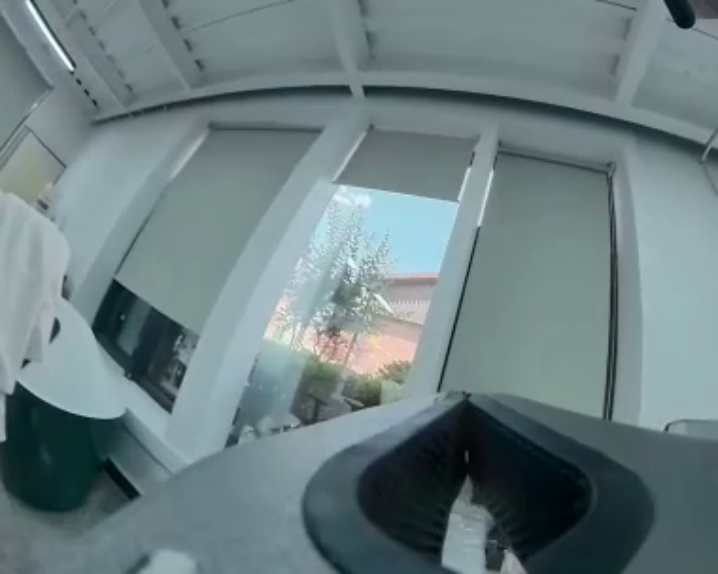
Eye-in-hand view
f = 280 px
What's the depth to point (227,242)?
72.0in
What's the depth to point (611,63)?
33.1in
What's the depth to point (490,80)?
47.5in
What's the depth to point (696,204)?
28.4in
